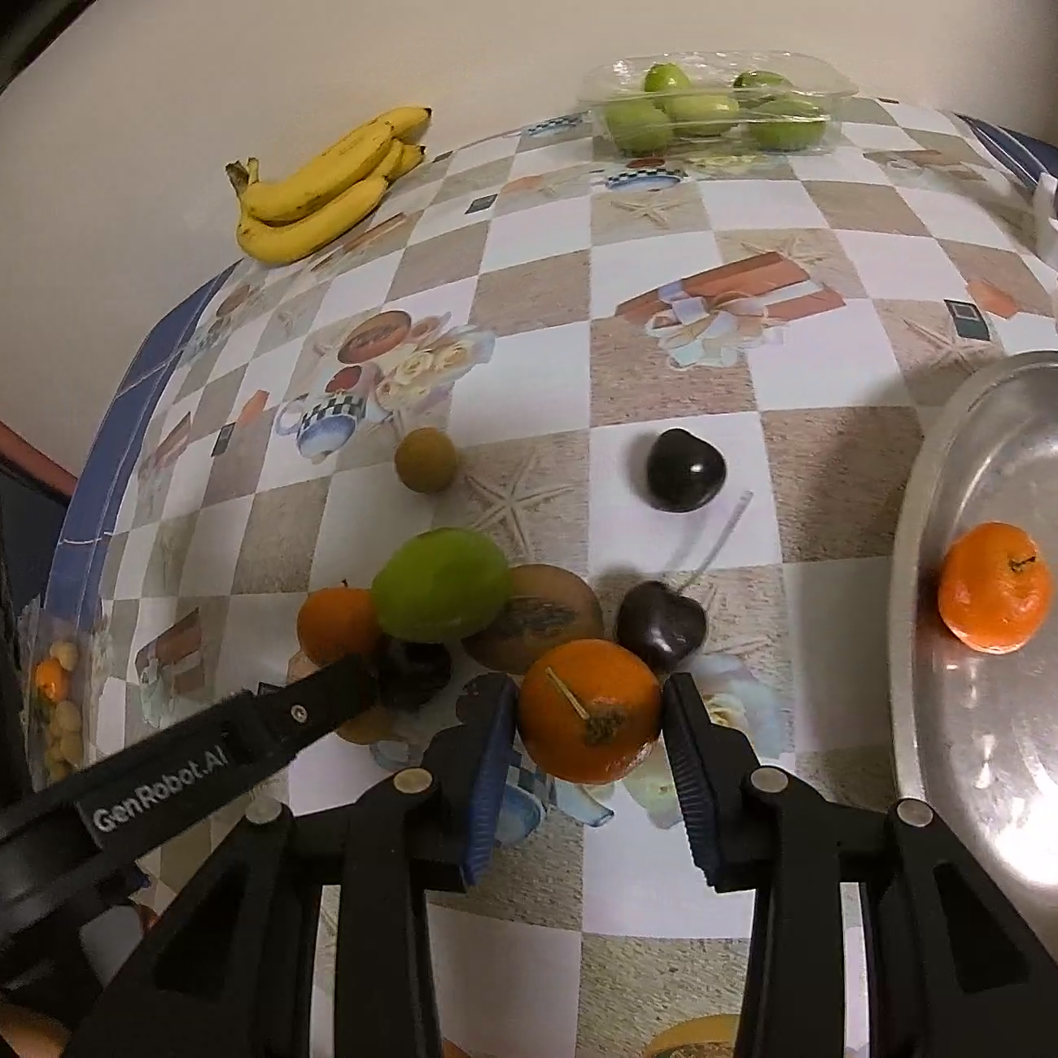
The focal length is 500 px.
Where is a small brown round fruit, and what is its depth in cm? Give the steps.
Pixel: (425, 456)
Edges: (404, 484), (449, 439)
Size in pixels = sqrt((449 - 404)^2 + (484 - 439)^2) = 64 px
Actual size: about 2.6 cm
Distance from the camera = focal length * actual size / size in pixels = 500 * 2.6 / 64 = 20.3 cm
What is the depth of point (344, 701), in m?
0.142
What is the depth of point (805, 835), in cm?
6.2
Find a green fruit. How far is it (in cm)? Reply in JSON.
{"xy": [443, 585], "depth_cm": 14.3}
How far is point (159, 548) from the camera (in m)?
0.266
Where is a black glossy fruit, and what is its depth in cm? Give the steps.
Pixel: (683, 468)
Edges: (648, 455), (717, 493)
Size in pixels = sqrt((717 - 648)^2 + (493 - 455)^2) = 79 px
Actual size: about 2.6 cm
Distance from the camera = focal length * actual size / size in pixels = 500 * 2.6 / 79 = 16.5 cm
